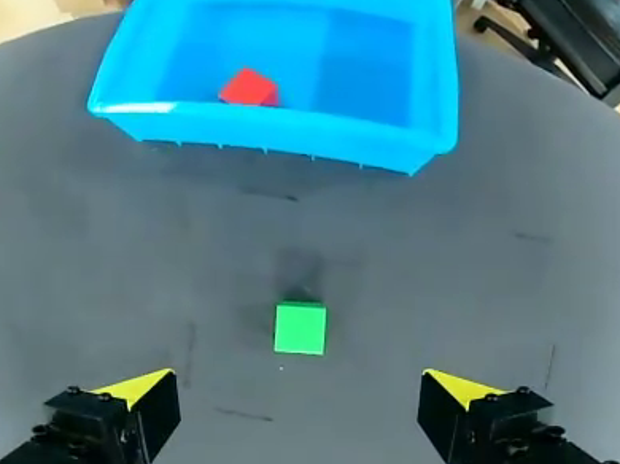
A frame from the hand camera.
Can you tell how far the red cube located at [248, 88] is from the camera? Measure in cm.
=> Around 20.3 centimetres.
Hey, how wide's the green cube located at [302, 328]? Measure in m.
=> Something like 0.031 metres.
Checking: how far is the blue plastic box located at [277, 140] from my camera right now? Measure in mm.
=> 204 millimetres, roughly.
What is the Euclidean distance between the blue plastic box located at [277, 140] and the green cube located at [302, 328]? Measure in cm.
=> Around 11.8 centimetres, point to point.
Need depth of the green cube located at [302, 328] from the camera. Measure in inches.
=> Roughly 7.8 inches.
